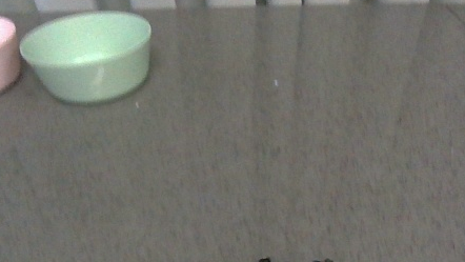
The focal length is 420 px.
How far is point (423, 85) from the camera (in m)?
0.386
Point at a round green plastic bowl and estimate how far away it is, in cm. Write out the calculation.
Pixel: (99, 74)
Edge pixels: (23, 57), (148, 57)
Size in pixels = 148 - 23 = 125 px
Physical size ≈ 10.7 cm
Distance = focal length × physical size / size in pixels = 420 × 10.7 / 125 = 36.0 cm
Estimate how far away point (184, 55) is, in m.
0.444
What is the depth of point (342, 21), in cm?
49.6
